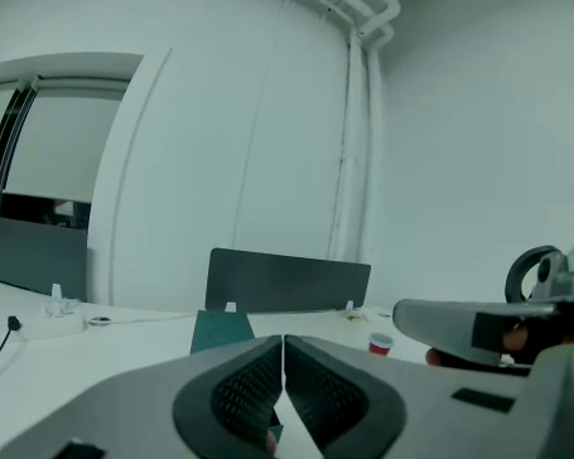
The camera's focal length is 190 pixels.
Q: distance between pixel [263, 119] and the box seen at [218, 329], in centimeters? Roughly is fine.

87cm

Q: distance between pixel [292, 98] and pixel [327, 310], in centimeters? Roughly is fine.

109cm

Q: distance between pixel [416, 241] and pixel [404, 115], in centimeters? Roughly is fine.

88cm

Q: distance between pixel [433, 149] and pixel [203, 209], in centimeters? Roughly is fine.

127cm

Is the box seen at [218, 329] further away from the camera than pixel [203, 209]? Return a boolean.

False

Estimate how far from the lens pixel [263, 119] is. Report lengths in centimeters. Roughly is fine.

82cm

